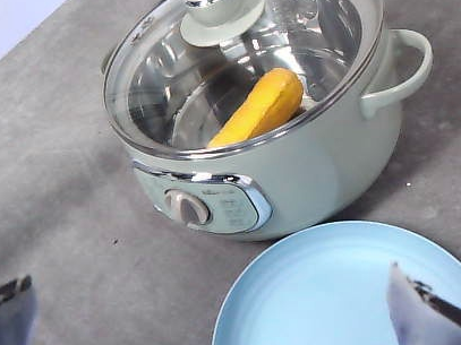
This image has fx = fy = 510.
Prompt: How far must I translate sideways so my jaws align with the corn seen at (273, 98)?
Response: Right 49 mm.

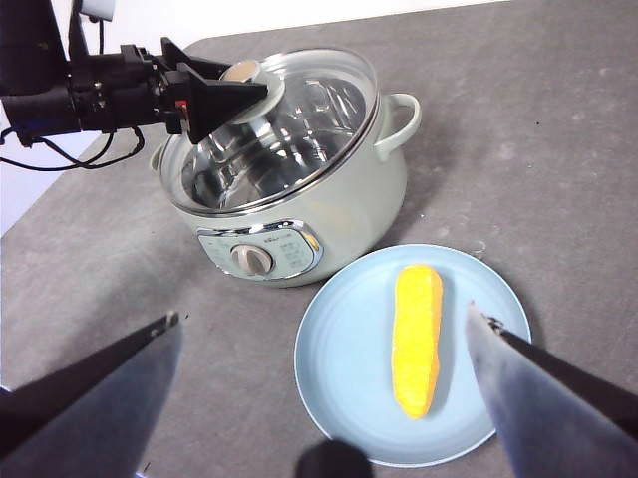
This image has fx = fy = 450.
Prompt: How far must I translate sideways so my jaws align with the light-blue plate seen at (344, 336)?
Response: Right 16 mm.

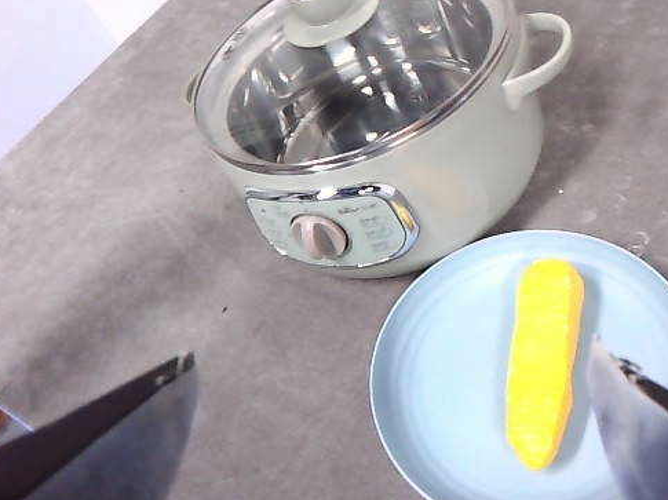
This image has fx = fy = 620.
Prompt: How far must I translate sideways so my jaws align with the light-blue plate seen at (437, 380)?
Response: Right 25 mm.

